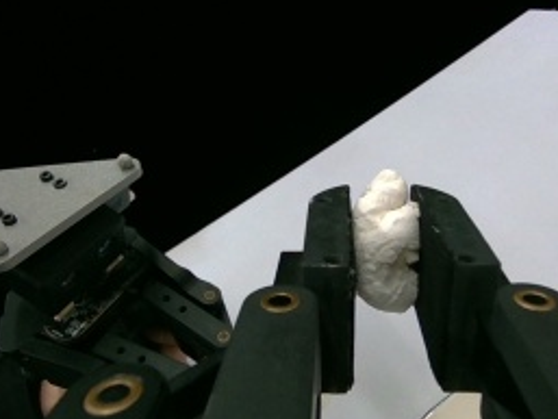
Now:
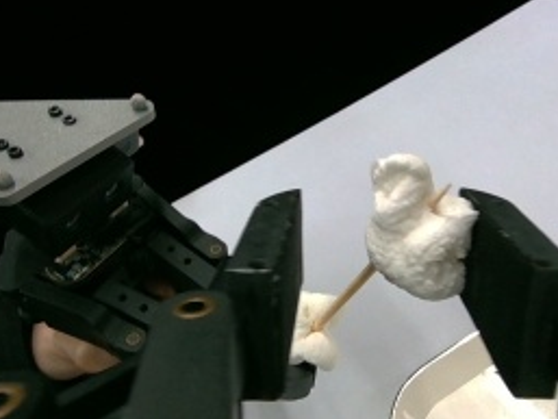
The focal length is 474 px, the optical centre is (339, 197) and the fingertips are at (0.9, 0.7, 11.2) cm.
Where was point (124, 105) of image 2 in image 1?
[112, 165]
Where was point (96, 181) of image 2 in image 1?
[89, 239]
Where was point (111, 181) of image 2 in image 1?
[104, 237]
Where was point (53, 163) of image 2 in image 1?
[45, 227]
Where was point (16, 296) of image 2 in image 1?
[17, 356]
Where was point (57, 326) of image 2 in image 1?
[59, 383]
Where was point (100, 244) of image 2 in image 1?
[97, 299]
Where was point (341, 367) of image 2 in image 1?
[356, 404]
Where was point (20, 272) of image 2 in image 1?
[21, 333]
